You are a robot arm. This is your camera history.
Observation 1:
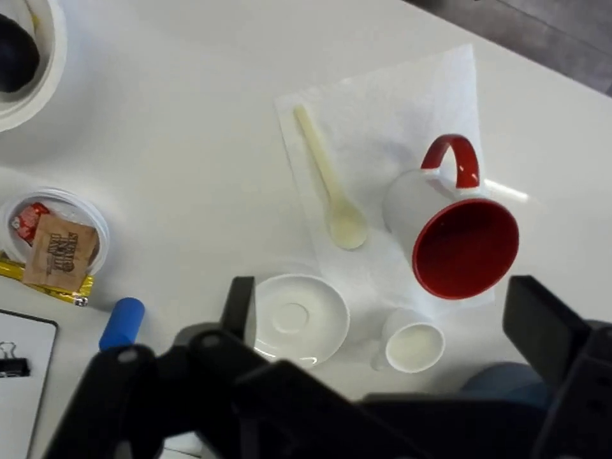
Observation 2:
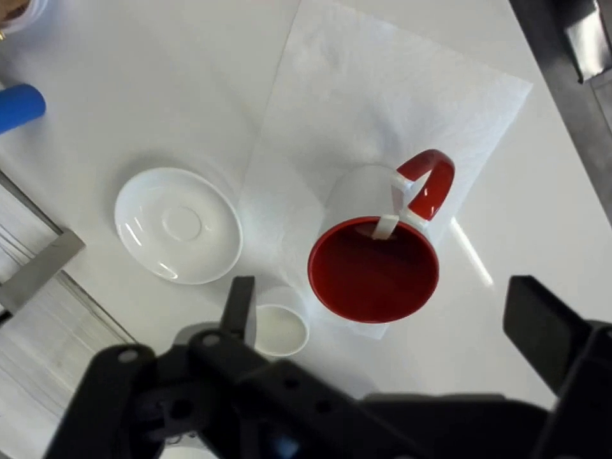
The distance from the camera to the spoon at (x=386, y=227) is 30.7 centimetres.
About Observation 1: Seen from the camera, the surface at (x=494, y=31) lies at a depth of 125.5 centimetres.
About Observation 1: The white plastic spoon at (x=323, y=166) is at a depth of 43.3 centimetres.
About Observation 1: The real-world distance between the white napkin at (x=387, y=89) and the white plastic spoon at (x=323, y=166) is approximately 8.8 centimetres.
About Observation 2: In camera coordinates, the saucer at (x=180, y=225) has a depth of 44.2 centimetres.
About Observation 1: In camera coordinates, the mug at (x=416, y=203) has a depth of 39.2 centimetres.
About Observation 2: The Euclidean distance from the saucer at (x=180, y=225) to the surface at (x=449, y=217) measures 24.6 centimetres.
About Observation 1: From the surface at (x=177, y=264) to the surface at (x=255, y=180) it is 11.6 centimetres.
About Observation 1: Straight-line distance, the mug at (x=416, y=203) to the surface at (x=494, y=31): 107.7 centimetres.
